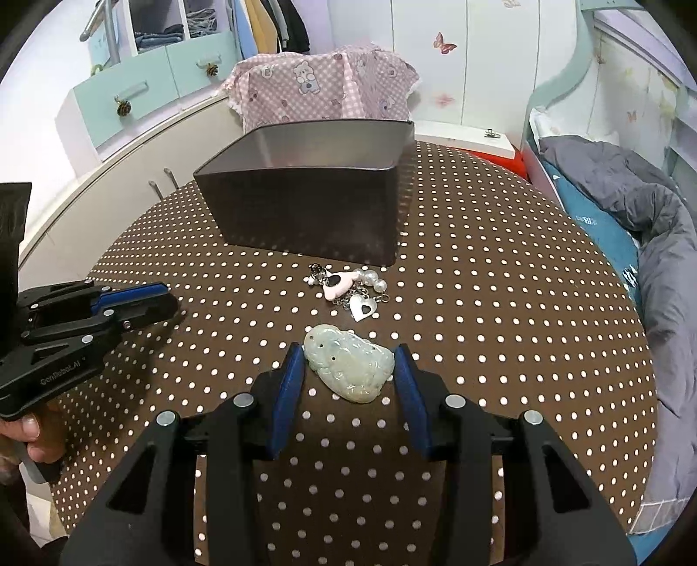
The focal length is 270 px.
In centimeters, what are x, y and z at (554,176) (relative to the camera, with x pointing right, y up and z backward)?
(83.7, 43.2, -78.3)

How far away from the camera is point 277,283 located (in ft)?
0.565

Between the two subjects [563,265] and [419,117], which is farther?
[419,117]

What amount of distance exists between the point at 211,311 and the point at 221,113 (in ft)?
3.129

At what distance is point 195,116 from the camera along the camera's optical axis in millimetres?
666

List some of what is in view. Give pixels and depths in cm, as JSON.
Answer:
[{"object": "open dark metal box", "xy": [313, 209], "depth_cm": 15.2}, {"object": "pale green carved pendant", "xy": [348, 366], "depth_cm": 11.5}]

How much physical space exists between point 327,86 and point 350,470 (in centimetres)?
95.6

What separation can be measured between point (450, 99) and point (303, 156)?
1.501 m

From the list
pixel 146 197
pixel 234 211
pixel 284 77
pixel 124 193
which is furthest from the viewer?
pixel 284 77

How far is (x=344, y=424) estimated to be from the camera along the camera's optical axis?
0.111m

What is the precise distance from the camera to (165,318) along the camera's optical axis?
0.142m

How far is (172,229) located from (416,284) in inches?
9.79

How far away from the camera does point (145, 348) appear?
0.478ft

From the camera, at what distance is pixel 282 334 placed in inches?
5.77

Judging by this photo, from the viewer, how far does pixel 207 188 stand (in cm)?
16.5

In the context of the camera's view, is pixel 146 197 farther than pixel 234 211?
Yes

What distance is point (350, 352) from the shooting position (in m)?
0.118

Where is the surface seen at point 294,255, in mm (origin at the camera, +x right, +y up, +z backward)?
(-37, 20, -187)
